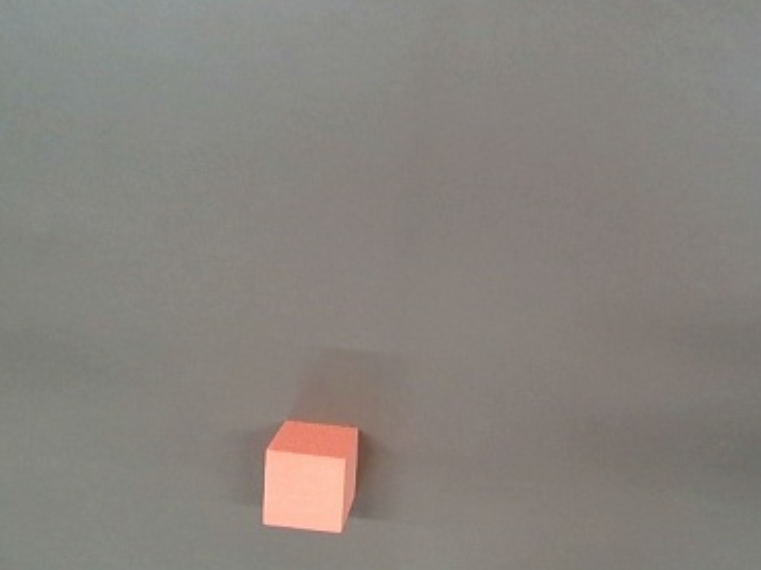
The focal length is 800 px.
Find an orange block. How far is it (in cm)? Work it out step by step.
Pixel: (311, 457)
Endpoints: (306, 528), (313, 425)
Size in the image = sqrt((313 - 306)^2 + (528 - 425)^2) = 103 px
Real size ≈ 7.9 cm
Distance from the camera = focal length * real size / size in the image = 800 * 7.9 / 103 = 61.4 cm
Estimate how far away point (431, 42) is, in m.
0.566
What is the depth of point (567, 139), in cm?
58.2
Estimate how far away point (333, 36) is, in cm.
56.6
